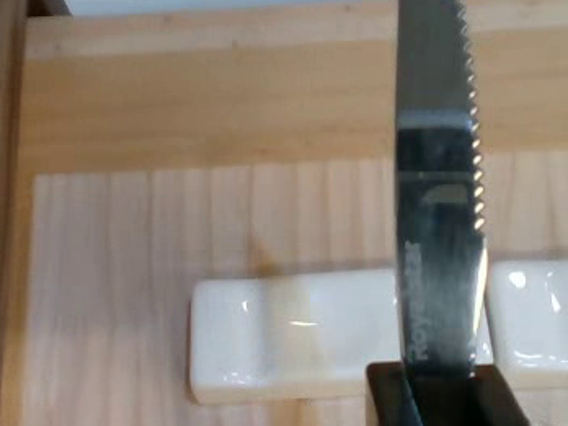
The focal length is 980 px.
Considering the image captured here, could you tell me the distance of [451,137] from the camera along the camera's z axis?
168 mm

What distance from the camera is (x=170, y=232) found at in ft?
1.270

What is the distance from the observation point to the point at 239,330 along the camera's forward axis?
349mm

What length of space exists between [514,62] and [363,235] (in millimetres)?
92

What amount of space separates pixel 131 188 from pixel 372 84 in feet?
0.376

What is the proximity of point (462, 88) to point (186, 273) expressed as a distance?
22.7 cm

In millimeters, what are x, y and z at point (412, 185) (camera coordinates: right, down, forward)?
(22, -5, 170)

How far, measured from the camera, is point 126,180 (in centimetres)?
39.7

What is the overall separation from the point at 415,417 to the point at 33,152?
25.8 cm

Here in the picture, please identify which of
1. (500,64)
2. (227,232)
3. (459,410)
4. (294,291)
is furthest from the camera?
(227,232)

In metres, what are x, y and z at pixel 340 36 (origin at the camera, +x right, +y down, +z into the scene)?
(0.017, -0.055, 0.308)

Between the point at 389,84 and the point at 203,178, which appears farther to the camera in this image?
the point at 203,178

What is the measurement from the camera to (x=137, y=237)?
0.387m

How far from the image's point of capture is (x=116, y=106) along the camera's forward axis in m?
0.345

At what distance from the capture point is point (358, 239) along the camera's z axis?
382 mm

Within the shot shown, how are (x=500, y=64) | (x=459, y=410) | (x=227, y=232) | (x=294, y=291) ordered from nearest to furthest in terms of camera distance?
1. (x=459, y=410)
2. (x=500, y=64)
3. (x=294, y=291)
4. (x=227, y=232)

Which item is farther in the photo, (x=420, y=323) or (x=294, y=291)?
(x=294, y=291)

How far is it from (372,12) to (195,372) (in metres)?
0.137

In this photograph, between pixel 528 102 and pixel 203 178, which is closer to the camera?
pixel 528 102

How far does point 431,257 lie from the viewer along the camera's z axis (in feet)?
0.559

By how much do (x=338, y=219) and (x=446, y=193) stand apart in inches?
8.51

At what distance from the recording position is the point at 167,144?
0.374 metres

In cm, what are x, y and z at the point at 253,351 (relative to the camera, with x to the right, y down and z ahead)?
(-1.1, 4.9, 34.6)
